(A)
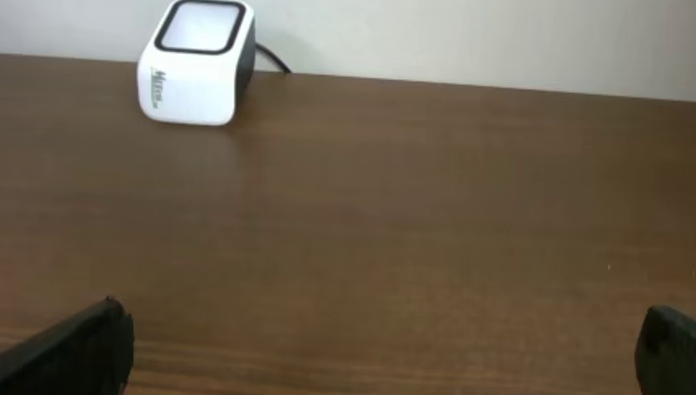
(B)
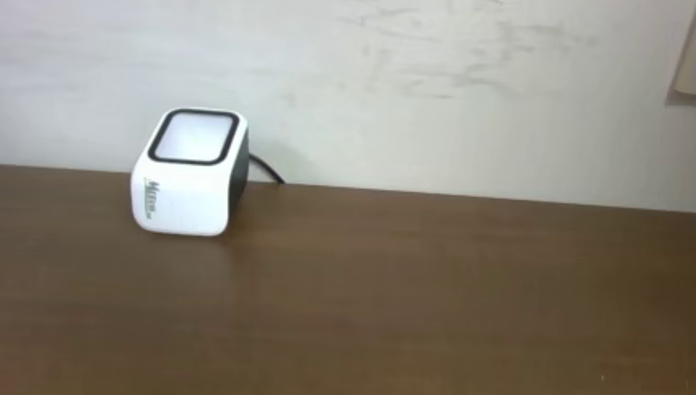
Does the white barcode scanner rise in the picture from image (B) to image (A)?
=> Yes
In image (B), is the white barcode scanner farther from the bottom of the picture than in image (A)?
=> No
